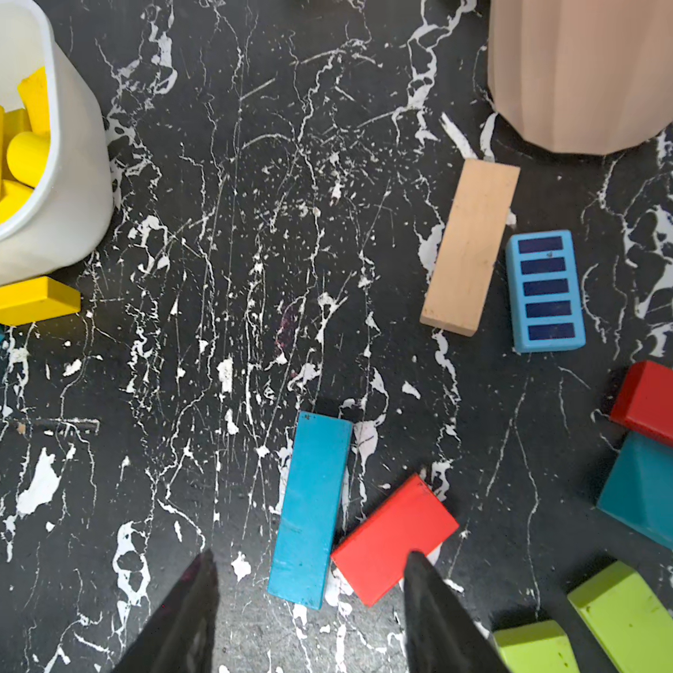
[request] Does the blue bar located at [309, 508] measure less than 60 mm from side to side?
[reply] Yep
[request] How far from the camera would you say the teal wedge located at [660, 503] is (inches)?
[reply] 6.4 in
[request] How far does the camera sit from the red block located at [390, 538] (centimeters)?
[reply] 19.4 cm
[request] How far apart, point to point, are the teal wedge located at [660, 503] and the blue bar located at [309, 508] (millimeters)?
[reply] 154 mm
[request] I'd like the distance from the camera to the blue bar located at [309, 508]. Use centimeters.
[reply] 20.3 cm
